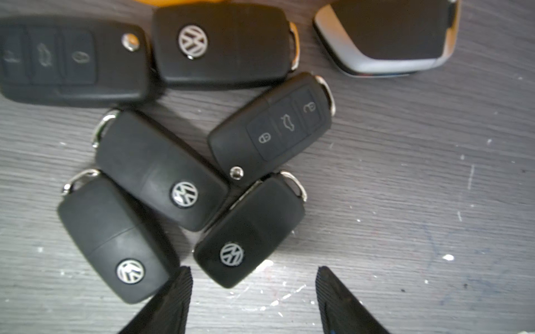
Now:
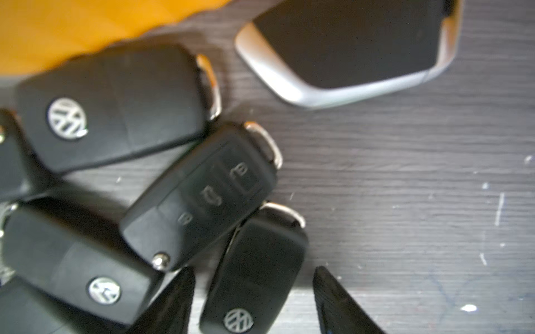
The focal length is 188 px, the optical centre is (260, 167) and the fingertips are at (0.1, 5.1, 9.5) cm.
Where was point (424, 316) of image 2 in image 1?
[416, 262]
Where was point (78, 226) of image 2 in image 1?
[169, 136]
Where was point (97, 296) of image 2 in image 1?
[178, 198]
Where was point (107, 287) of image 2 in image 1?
[188, 191]
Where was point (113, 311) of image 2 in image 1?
[187, 214]
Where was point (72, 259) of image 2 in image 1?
[164, 162]
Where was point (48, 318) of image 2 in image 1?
[124, 218]
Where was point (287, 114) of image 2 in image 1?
[337, 80]
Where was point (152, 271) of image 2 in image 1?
[225, 184]
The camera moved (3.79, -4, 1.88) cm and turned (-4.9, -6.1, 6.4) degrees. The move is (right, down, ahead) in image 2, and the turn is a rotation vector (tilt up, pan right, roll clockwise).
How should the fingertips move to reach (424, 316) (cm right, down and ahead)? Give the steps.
Same point in image 1: (416, 262)
Lens distortion: small
With the camera's turn undone = (416, 262) rotated by (4.9, 6.1, -6.4) degrees = (456, 231)
Shift in y = 231 - 316 = -85 px
Pixels from centre = 231 - 167 = 64 px
Depth = (focal length × move down - pixels from centre × move ahead) / shift = (188 × (-4) - 64 × 1.88) / (-85) = (-752 - 120.32) / (-85) = -872.32 / (-85) = 10.3 cm
Right of the camera ≈ 9.1 cm
Down from the camera ≈ 7.6 cm
Offset = (right, down, depth) - fingertips = (9.1, 7.6, 10.3) - (0.1, 5.1, 9.5) = (9.0, 2.5, 0.8) cm
Between the fingers? no
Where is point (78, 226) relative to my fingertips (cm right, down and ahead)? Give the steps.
Same point in image 1: (169, 136)
Lens distortion: small
With the camera's turn undone = (169, 136) rotated by (4.9, 6.1, -6.4) degrees = (188, 130)
Shift in x = 188 - 78 = 110 px
Pixels from centre = 188 - 260 = -72 px
Depth = (focal length × move right - pixels from centre × move ahead) / shift = (188 × 3.79 - (-72) × 1.88) / 110 = (712.52 - (-135.36)) / 110 = 847.88 / 110 = 7.7 cm
Right of the camera ≈ -7.5 cm
Down from the camera ≈ 2.2 cm
Offset = (right, down, depth) - fingertips = (-7.5, 2.2, 7.7) - (0.1, 5.1, 9.5) = (-7.6, -2.9, -1.8) cm
Between the fingers? no
